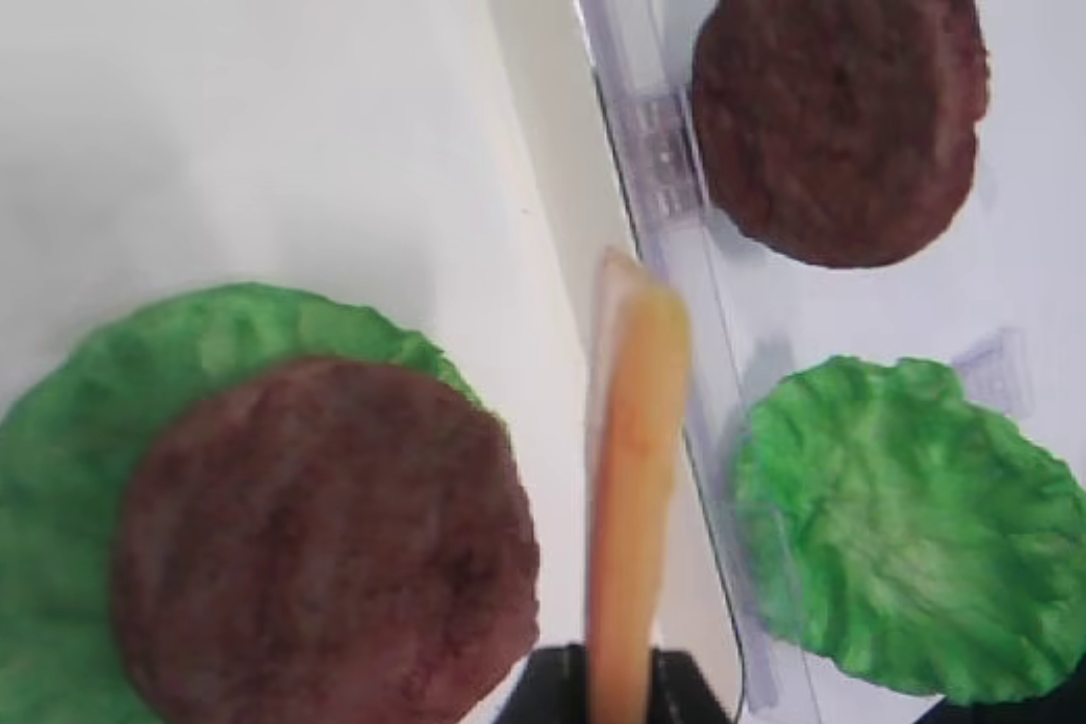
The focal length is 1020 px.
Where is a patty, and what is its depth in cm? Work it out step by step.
Position in the image: (326, 562)
Opposite edges: (120, 640), (526, 499)
Span in the image = sqrt((526 - 120)^2 + (640 - 499)^2) = 430 px
True span: about 8.7 cm
Depth = focal length * true span / span in the image = 1020 * 8.7 / 430 = 20.6 cm
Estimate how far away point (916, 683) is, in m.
0.337
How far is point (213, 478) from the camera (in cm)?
19.4
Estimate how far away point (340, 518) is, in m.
0.210
